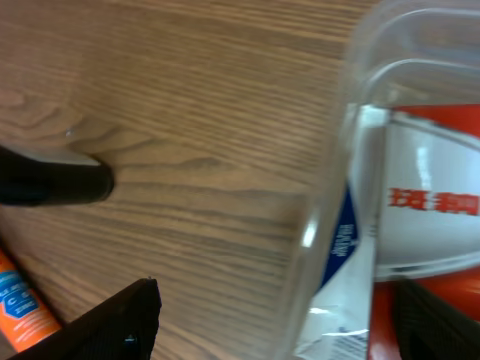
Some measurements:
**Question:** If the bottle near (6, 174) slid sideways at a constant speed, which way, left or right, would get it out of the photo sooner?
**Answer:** Left.

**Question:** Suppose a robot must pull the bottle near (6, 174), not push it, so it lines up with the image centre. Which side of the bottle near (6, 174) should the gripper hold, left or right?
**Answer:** Right.

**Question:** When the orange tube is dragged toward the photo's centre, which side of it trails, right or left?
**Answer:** Left.

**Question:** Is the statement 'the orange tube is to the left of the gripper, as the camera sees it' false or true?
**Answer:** True.

